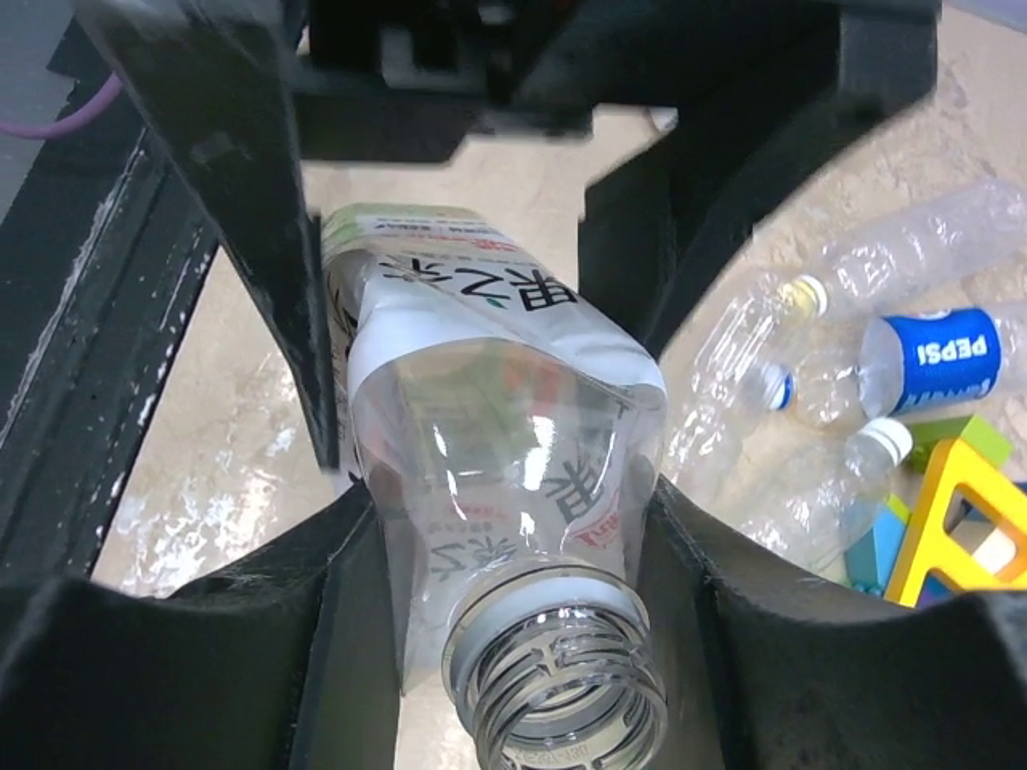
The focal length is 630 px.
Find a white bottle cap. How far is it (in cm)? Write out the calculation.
Location: (886, 433)
Opposite edges: (870, 420), (908, 453)
Apparent span = √((908 - 870)² + (453 - 420)²) = 50 px
Real span ≈ 3.0 cm
Distance from the camera = focal length × real span / apparent span = 630 × 3.0 / 50 = 37.8 cm
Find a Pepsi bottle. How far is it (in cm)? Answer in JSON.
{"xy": [931, 356], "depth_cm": 40.2}
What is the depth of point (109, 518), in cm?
33.2
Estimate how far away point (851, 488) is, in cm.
36.5
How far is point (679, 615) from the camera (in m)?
0.083
